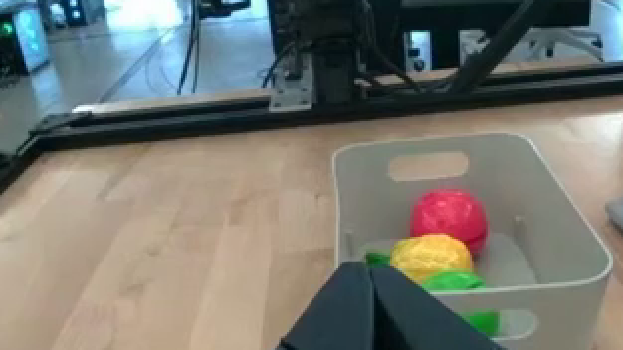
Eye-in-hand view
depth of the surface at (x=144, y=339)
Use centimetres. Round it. 42 cm.
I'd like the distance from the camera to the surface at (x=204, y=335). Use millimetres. 420 mm.
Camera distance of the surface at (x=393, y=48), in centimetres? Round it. 108 cm.
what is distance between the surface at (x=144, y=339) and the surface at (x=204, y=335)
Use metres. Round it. 0.04 m.
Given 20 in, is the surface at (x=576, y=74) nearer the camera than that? No.
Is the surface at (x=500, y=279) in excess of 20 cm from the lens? Yes.
